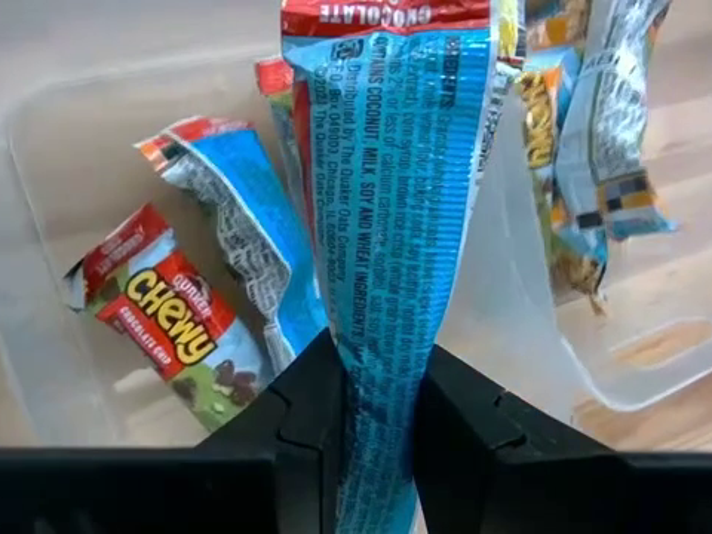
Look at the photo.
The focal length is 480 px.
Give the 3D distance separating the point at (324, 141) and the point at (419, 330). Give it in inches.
Roughly 1.4 in.
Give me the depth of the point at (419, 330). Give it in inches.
Around 3.3 in.
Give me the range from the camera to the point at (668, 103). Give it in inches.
Close to 11.5 in.
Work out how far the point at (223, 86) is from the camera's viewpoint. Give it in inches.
The camera is 7.1 in from the point at (223, 86).
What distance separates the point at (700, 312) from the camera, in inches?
Looks like 12.3 in.
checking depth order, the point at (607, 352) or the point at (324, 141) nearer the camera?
The point at (324, 141), it seems.
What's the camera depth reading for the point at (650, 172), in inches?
Close to 11.3 in.
